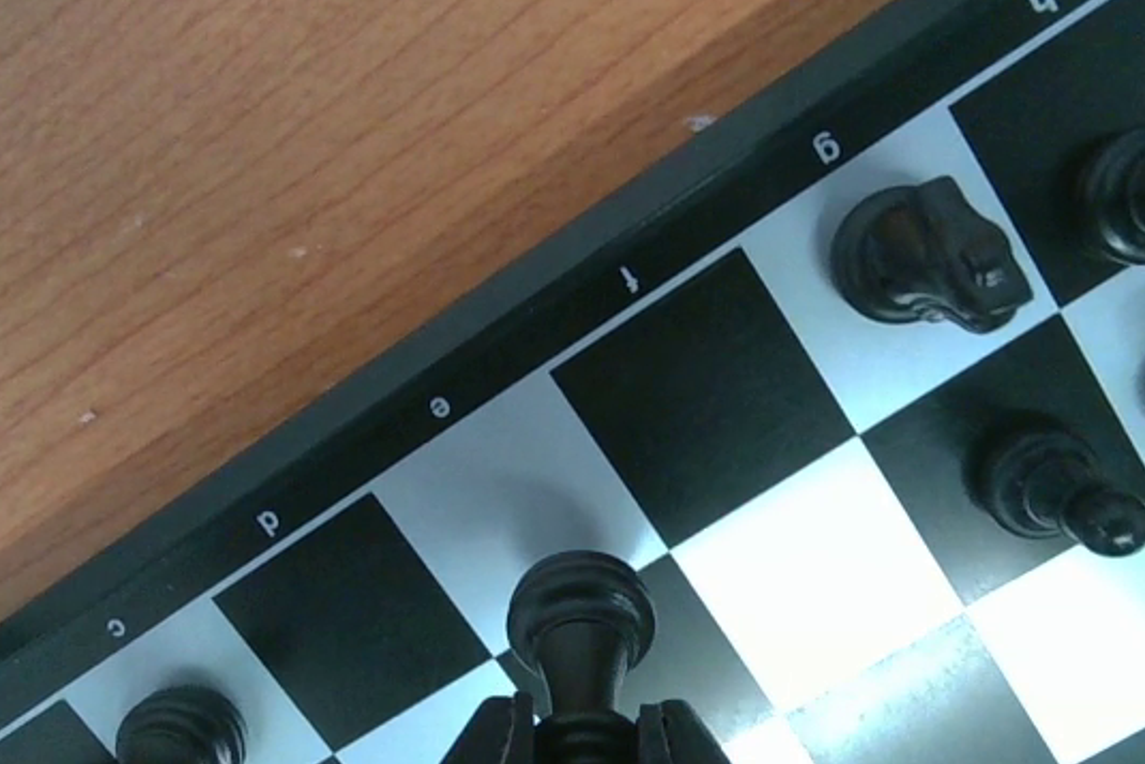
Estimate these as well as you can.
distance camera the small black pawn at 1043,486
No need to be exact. 11 cm
